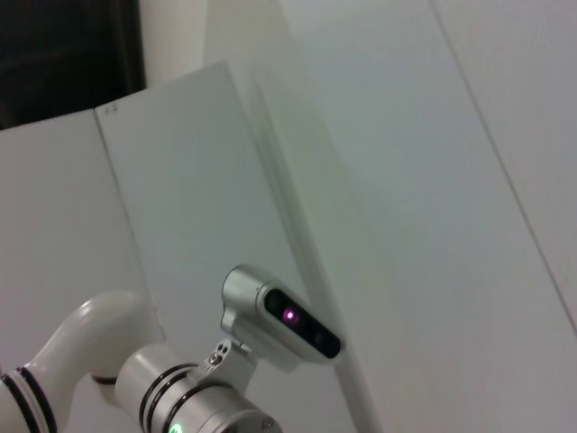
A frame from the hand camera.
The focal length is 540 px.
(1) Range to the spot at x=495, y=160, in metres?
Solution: 0.561m.
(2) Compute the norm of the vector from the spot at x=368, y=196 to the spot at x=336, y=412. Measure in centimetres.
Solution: 58.1cm.
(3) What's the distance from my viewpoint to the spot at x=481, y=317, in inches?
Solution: 26.3in.
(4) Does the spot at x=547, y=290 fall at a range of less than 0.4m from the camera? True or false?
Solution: False.
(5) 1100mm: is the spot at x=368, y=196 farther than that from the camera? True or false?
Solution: False.
